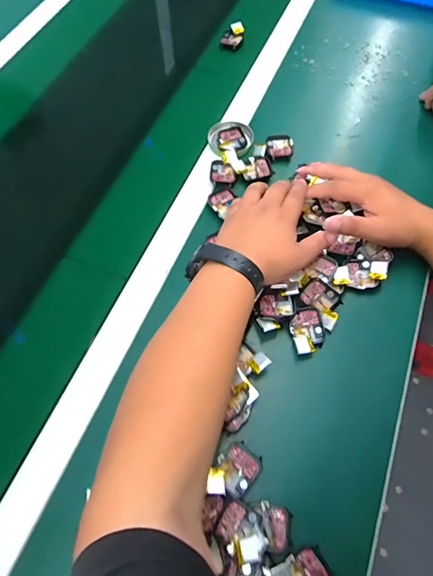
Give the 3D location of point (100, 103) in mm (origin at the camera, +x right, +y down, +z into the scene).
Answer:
(-370, -590, 1269)

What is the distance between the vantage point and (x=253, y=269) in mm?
390

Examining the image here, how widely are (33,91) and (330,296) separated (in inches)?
44.98

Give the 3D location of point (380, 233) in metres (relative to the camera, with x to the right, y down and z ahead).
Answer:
(0.188, -0.062, 0.455)

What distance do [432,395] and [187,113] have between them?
1038 millimetres

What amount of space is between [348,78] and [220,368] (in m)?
0.581

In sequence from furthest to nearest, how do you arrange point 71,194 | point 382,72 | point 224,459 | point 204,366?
point 71,194
point 382,72
point 224,459
point 204,366

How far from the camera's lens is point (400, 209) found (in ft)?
1.523

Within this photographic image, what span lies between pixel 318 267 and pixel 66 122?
1.072m

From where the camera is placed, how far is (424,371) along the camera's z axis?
3.755 ft

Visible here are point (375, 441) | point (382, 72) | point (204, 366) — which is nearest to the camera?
point (204, 366)

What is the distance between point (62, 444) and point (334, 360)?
0.345 meters

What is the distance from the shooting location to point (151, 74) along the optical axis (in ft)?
4.288

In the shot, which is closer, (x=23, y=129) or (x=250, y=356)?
(x=250, y=356)

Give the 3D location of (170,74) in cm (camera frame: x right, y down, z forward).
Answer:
(-15.3, -71.2, 132.4)

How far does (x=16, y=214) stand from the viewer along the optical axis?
70.0 centimetres

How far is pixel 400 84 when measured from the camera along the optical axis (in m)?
0.667

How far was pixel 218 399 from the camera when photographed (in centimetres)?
32.1

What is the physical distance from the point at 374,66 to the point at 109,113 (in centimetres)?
89.0

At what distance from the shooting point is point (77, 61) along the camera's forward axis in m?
1.205

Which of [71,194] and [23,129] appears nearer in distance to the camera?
[71,194]

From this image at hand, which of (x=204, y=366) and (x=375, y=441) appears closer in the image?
(x=204, y=366)

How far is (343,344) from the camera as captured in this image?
0.486 m
